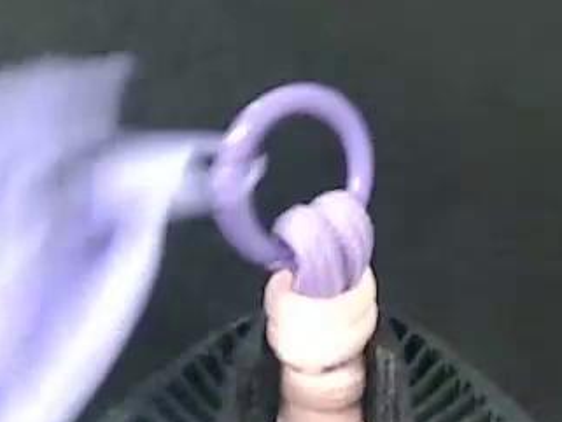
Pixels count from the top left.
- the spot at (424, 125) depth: 27 cm
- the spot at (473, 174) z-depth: 26 cm
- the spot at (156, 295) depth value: 26 cm
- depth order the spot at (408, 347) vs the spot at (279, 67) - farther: the spot at (279, 67)
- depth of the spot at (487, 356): 25 cm
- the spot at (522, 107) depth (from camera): 27 cm
